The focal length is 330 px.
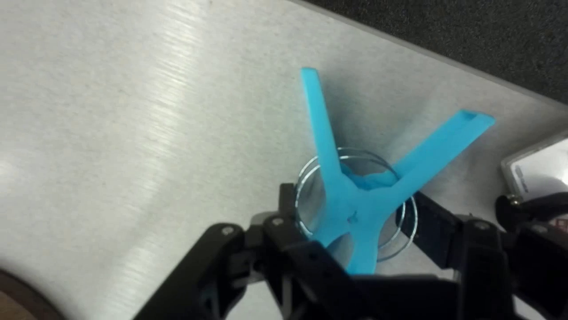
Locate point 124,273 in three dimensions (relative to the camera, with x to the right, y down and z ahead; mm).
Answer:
(-105, 74, 213)

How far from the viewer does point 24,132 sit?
19.7 cm

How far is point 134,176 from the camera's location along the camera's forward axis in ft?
0.64

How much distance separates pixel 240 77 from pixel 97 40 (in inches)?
3.25

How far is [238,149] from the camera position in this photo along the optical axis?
0.18 m

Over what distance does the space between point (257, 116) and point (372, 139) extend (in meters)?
0.06

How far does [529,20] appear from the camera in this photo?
0.76 metres

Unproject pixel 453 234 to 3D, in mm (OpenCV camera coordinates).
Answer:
(59, 26, 114)

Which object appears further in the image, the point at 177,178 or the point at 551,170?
the point at 177,178

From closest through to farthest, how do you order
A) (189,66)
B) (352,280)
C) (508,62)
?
(352,280), (189,66), (508,62)

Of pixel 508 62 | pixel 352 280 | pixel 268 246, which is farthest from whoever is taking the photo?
pixel 508 62

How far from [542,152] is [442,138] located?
0.149ft

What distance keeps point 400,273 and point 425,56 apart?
0.12m

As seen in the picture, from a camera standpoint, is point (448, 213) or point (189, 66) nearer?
point (448, 213)

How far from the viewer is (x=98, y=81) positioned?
0.602ft

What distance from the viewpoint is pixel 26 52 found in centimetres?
18.5

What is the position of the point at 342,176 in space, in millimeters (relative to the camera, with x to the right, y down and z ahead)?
(25, 7, 140)

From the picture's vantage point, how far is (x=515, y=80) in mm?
794

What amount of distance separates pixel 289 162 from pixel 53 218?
15.8 cm

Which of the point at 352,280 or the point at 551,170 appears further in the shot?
the point at 551,170

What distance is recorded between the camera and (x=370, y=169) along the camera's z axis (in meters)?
0.17

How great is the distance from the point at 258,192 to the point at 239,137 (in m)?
0.03

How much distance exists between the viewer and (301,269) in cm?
9.0
